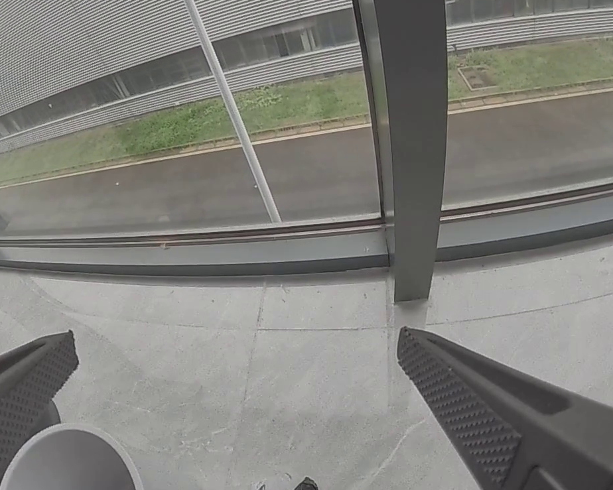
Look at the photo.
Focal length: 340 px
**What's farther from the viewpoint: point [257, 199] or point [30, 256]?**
point [30, 256]

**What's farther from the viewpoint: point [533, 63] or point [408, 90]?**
point [533, 63]

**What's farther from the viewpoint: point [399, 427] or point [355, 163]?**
point [355, 163]

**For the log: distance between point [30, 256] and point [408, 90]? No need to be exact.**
approx. 1.14 meters

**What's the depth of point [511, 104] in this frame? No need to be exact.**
approx. 0.52 meters

